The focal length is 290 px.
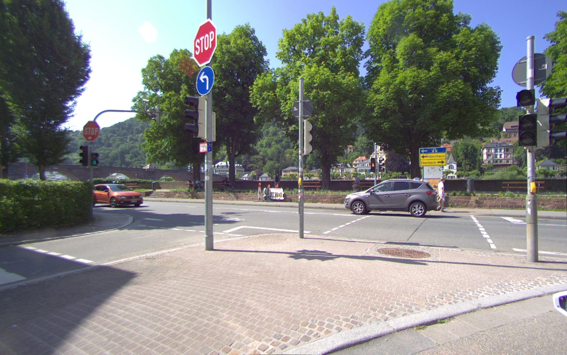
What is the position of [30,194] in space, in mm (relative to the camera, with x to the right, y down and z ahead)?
(-8119, 442, 9242)

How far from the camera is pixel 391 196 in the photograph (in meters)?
13.7

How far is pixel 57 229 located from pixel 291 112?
842 centimetres

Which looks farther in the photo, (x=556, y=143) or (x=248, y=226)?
(x=556, y=143)

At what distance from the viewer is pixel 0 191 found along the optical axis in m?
8.67

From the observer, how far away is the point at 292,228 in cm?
935

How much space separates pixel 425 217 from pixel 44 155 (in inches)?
671

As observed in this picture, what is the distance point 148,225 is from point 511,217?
1440 cm

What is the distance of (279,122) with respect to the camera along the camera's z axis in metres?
27.4

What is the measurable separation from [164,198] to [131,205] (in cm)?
779

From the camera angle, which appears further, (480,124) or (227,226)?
(480,124)

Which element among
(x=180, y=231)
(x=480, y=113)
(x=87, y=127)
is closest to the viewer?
(x=180, y=231)

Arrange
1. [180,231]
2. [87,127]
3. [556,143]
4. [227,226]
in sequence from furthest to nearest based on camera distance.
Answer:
[556,143] → [87,127] → [227,226] → [180,231]

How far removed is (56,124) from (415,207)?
1738 cm

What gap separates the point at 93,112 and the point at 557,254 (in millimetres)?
16250

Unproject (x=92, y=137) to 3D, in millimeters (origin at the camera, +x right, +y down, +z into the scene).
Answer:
(-8337, -1764, 12568)

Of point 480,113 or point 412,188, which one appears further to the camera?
point 480,113

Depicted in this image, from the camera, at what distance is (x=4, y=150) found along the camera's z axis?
16.0m

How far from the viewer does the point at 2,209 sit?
344 inches

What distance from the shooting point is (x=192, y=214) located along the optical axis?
528 inches

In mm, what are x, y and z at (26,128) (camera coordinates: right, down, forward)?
(-11487, -2155, 12866)

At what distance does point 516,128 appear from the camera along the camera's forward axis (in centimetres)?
540

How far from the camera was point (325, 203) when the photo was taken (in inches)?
765
